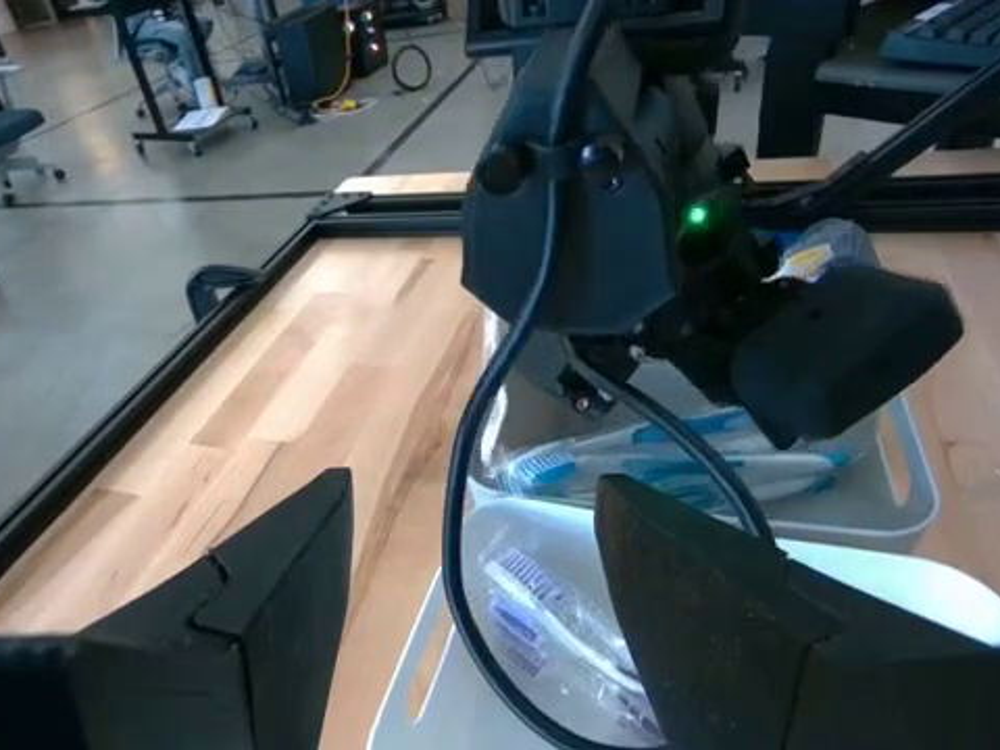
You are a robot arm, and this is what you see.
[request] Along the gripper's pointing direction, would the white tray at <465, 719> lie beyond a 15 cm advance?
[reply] no
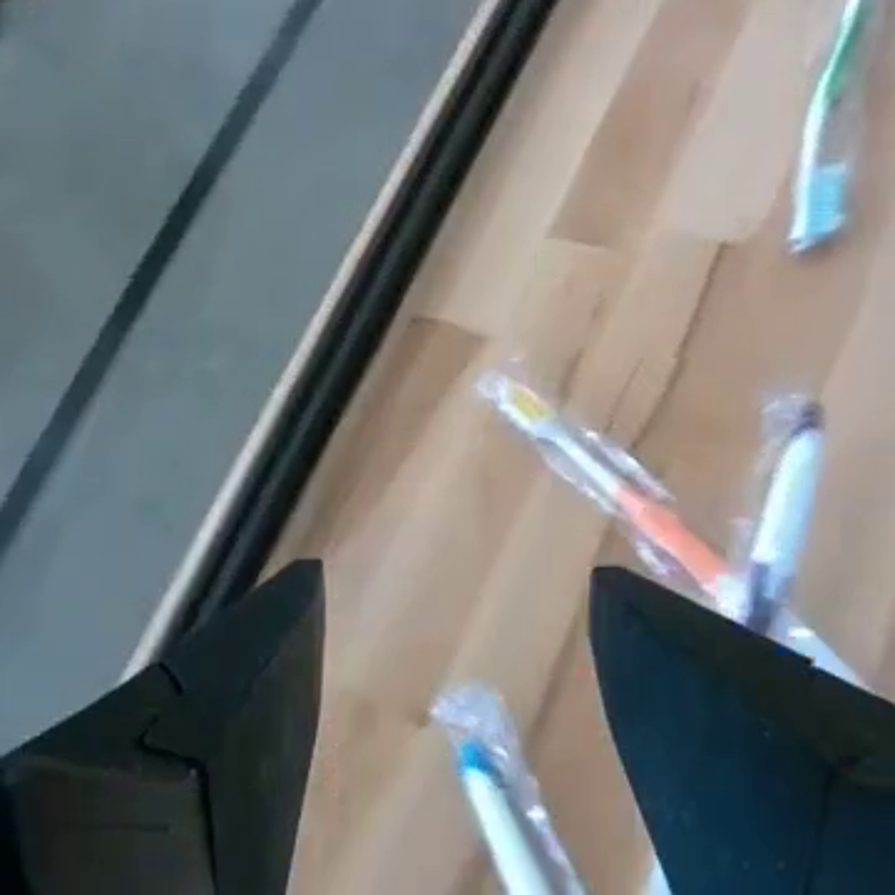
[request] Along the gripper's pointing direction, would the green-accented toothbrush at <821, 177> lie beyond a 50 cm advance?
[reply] no
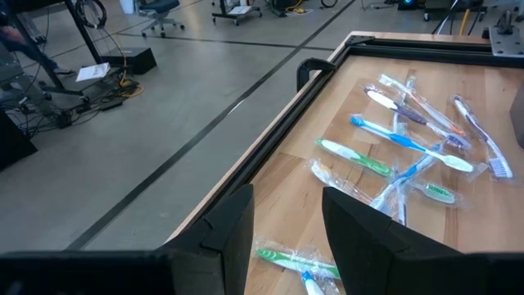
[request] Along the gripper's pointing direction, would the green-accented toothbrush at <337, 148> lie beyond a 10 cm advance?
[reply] yes
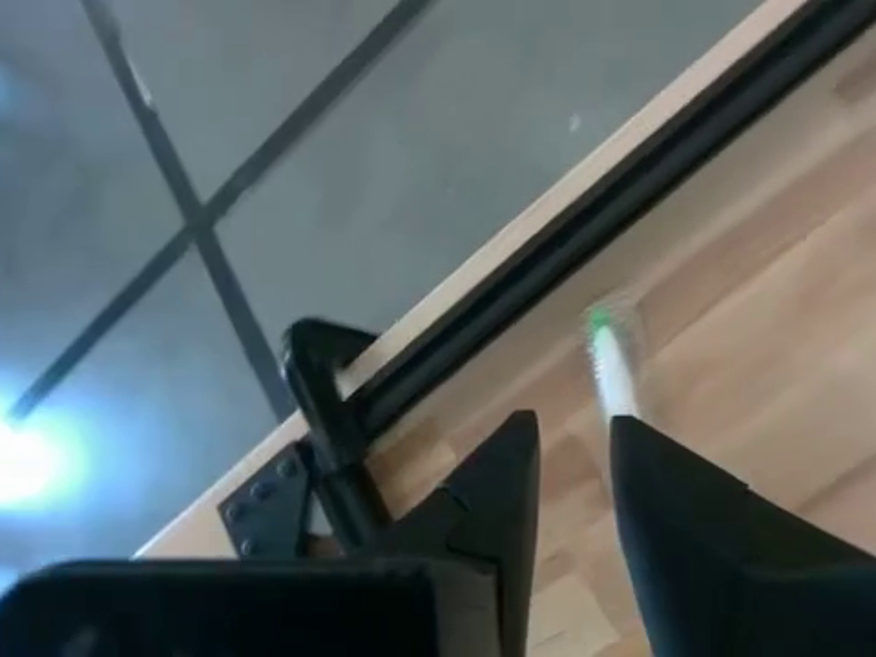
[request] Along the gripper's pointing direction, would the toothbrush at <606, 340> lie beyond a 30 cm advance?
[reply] no
